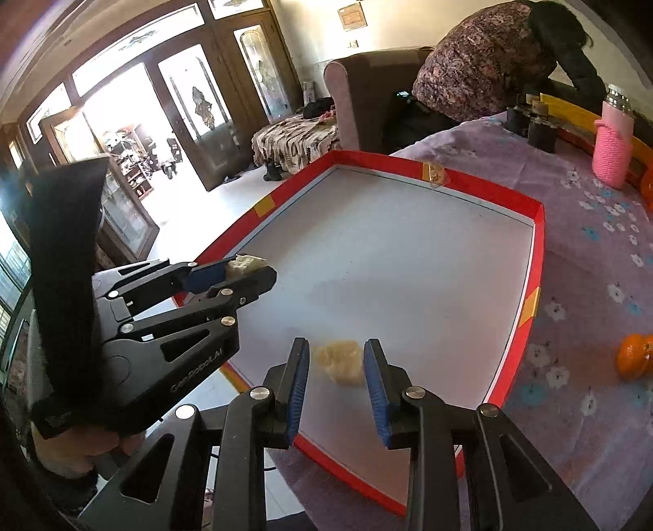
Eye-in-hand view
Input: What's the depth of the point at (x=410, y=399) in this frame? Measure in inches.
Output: 2.9 in from the camera.
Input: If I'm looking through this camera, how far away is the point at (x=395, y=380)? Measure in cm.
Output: Approximately 8.9 cm.
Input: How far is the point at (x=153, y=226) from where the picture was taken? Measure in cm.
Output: About 227.0 cm from the camera.
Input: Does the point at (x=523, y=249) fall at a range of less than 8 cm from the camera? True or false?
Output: false
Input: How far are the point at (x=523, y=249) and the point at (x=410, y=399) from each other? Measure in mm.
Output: 183 mm
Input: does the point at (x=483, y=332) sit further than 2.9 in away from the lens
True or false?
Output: true
